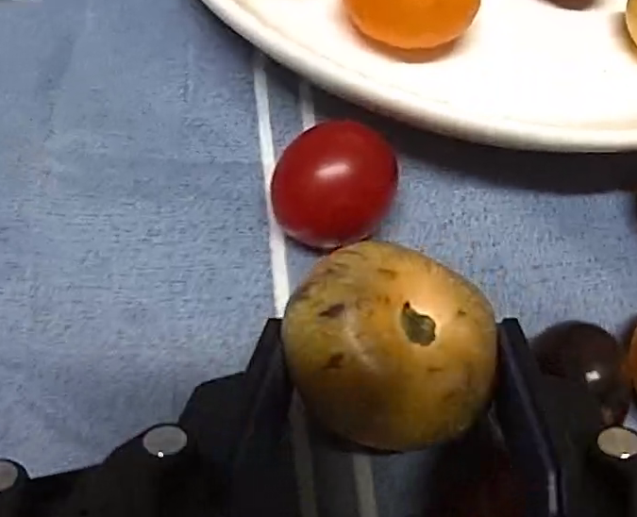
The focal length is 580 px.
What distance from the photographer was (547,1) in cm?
19.4

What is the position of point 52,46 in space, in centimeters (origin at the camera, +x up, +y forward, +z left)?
(6.8, 17.4, 9.3)

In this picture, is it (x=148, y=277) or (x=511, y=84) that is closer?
(x=148, y=277)

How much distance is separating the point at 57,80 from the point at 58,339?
0.281 ft

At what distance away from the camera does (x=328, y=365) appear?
0.335 ft

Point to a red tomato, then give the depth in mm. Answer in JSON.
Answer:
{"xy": [333, 182], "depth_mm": 132}

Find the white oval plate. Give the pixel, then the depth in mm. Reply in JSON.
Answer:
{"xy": [484, 118], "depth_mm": 132}

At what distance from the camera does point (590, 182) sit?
0.538ft

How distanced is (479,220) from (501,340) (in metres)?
0.05

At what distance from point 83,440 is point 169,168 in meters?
0.08

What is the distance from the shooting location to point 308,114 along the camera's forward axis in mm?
165

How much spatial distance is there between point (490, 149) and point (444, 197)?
0.075 feet

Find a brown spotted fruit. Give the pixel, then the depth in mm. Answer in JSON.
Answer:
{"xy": [390, 341], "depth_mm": 100}

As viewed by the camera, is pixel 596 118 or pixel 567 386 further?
pixel 596 118

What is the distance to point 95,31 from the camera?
0.583ft

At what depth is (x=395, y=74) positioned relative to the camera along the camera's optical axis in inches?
6.74

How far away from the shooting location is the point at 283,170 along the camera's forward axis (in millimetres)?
136

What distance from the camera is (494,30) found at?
7.25 inches

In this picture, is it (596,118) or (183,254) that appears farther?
(596,118)

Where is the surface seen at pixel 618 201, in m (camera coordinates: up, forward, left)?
(0.016, 0.163, -0.093)
